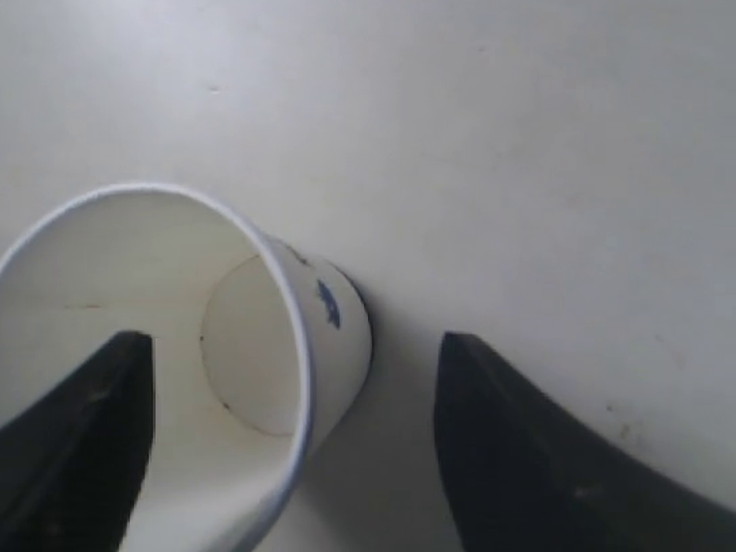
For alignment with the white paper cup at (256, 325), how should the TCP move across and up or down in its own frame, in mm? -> left: 12 millimetres, down: 33 millimetres
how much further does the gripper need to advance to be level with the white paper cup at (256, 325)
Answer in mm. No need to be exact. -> 73 millimetres
